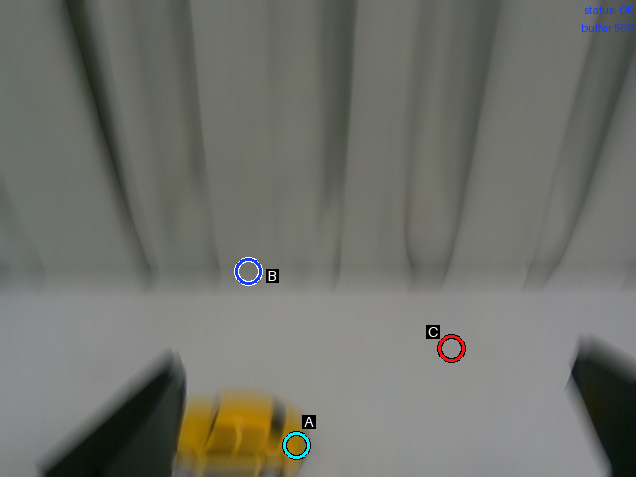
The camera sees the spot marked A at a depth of 356 mm.
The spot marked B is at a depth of 582 mm.
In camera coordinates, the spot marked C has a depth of 486 mm.
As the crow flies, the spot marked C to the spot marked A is 204 mm.
